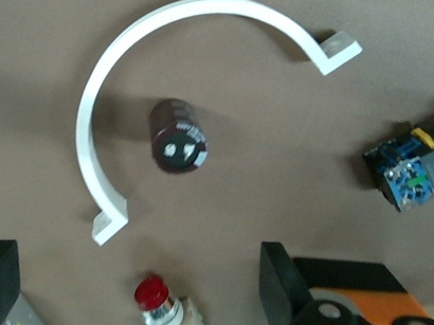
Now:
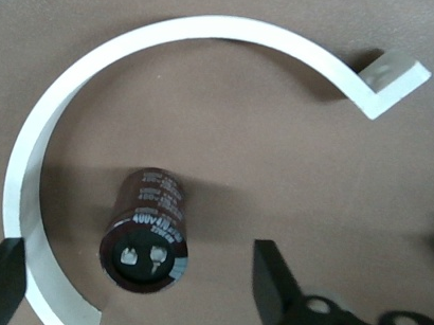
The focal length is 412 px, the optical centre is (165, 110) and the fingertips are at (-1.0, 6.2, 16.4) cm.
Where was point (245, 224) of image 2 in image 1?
[233, 142]
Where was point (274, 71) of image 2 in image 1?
[264, 39]
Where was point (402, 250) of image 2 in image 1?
[331, 165]
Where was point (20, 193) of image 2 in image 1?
[91, 109]
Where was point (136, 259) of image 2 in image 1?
[174, 152]
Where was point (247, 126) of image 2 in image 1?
[242, 75]
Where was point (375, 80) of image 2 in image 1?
[328, 50]
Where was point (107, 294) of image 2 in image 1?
[132, 186]
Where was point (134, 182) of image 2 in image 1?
[165, 107]
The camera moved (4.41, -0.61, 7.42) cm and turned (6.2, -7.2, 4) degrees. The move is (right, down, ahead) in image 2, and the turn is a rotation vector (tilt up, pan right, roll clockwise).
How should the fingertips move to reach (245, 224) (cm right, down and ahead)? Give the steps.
Same point in image 1: (233, 142)
Lens distortion: small
With the camera's turn undone = (233, 142) rotated by (-6.2, 7.2, -4) degrees = (293, 182)
Disparity in x = 293 - 245 = 48 px
Pixels from centre = 293 - 165 = 128 px
Depth = (focal length · move right - pixels from centre · move ahead) / disparity = (412 · 4.41 - 128 · 7.42) / 48 = (1816.92 - 949.76) / 48 = 867.16 / 48 = 18.1 cm
Right of the camera = (x - centre x) · depth / focal length = (245 - 165) · 18.1 / 412 = 3.5 cm
Down from the camera = (y - centre y) · depth / focal length = (224 - 110) · 18.1 / 412 = 5.0 cm
Offset = (right, down, depth) - fingertips = (3.5, 5.0, 18.1) - (-1.0, 6.2, 16.4) = (4.5, -1.2, 1.7) cm
Between the fingers? no
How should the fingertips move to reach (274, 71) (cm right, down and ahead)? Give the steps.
Same point in image 1: (264, 39)
Lens distortion: small
With the camera's turn undone = (264, 39) rotated by (-6.2, 7.2, -4) degrees = (315, 74)
Disparity in x = 315 - 274 = 41 px
Pixels from centre = 315 - 165 = 150 px
Depth = (focal length · move right - pixels from centre · move ahead) / disparity = (412 · 4.41 - 150 · 7.42) / 41 = (1816.92 - 1113) / 41 = 703.92 / 41 = 17.2 cm
Right of the camera = (x - centre x) · depth / focal length = (274 - 165) · 17.2 / 412 = 4.6 cm
Down from the camera = (y - centre y) · depth / focal length = (71 - 110) · 17.2 / 412 = -1.6 cm
Offset = (right, down, depth) - fingertips = (4.6, -1.6, 17.2) - (-1.0, 6.2, 16.4) = (5.6, -7.8, 0.8) cm
Between the fingers? no
